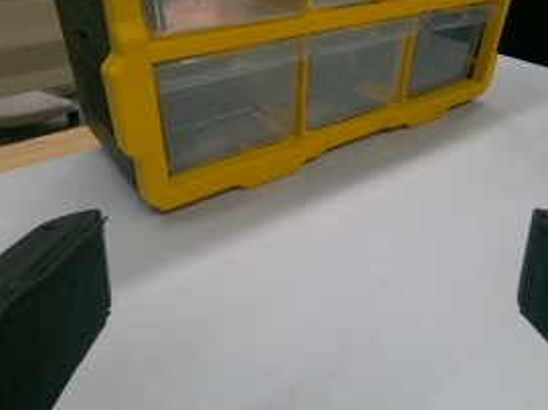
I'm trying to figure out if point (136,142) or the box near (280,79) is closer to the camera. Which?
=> point (136,142)
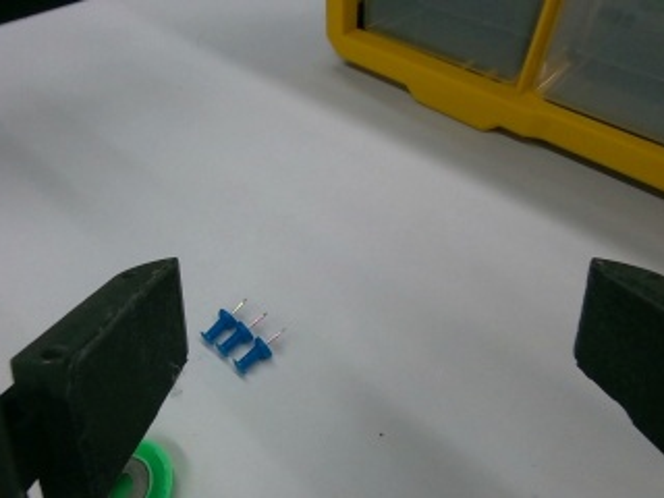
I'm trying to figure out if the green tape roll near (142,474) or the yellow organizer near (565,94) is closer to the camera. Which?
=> green tape roll
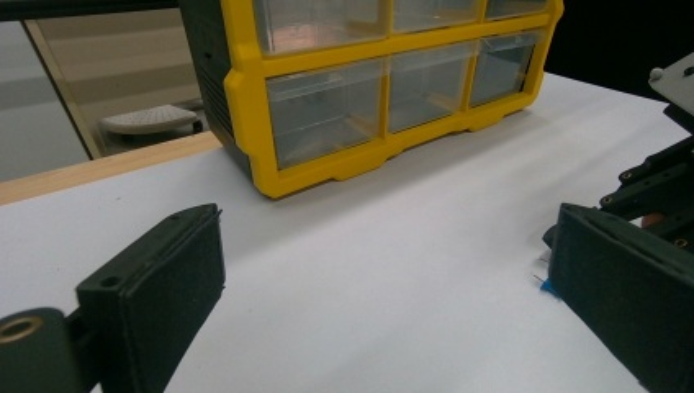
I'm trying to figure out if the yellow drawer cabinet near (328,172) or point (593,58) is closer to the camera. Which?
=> yellow drawer cabinet near (328,172)
